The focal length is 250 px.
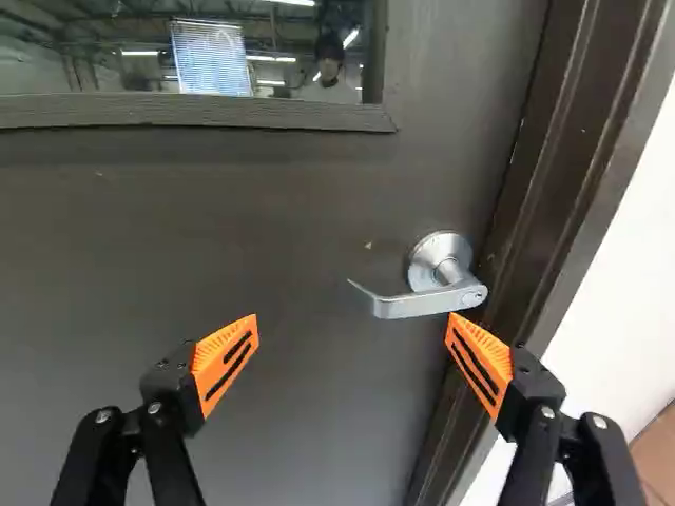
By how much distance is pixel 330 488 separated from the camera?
0.506 m

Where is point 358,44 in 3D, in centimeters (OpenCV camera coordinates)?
(0.9, -17.5, 19.9)

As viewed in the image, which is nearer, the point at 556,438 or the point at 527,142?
the point at 556,438

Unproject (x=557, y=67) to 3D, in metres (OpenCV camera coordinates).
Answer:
(0.184, -0.172, 0.213)

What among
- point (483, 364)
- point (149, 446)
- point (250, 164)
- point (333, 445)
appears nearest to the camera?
point (149, 446)

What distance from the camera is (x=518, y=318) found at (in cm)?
28.7

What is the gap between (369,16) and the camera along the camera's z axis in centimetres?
18.9

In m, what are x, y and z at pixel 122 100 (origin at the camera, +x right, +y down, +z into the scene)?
(-0.152, -0.111, 0.167)

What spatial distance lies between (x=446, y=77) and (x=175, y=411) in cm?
29.9

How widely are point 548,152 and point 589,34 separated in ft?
0.296

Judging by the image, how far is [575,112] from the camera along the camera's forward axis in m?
0.210

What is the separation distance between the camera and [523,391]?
110 mm

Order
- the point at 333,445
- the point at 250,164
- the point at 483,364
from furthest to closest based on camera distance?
the point at 333,445 → the point at 250,164 → the point at 483,364

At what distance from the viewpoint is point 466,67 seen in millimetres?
218

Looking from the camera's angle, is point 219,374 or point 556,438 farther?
point 219,374

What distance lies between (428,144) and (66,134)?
0.289m

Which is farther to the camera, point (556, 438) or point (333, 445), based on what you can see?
point (333, 445)

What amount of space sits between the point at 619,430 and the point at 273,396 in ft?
1.131

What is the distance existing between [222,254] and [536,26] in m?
0.352

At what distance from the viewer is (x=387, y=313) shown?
23.7cm

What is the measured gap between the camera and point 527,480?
80 mm

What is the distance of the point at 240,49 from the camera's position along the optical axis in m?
0.185

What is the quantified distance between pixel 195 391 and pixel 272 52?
23.4 centimetres
